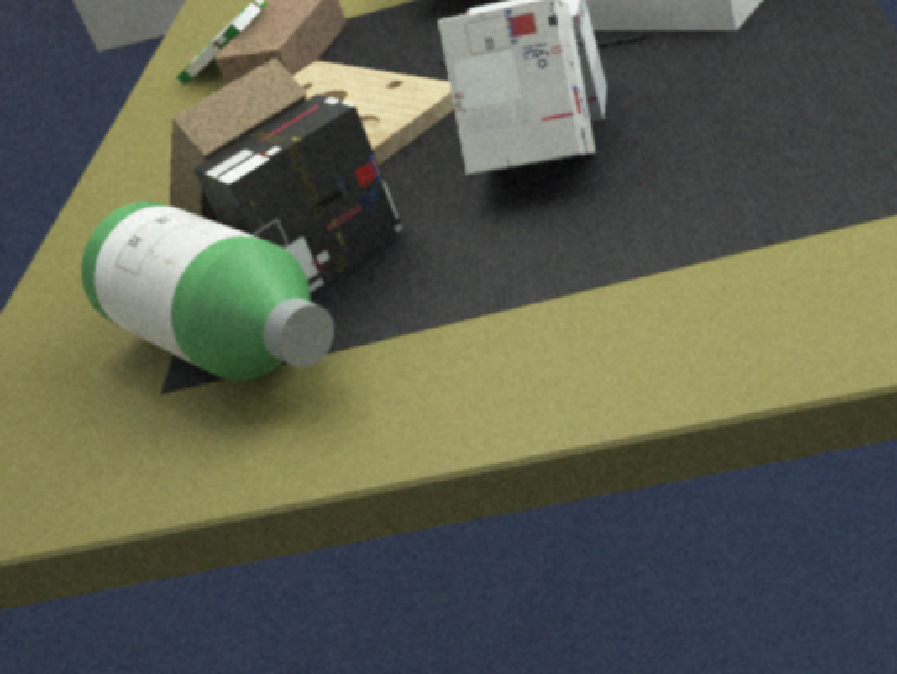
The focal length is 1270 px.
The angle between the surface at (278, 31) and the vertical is 90 deg.
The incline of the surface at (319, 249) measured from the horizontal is 90 deg.
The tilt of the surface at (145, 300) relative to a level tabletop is 61 deg.
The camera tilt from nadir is 56 deg.
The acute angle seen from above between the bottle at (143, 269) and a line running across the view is 46 deg.
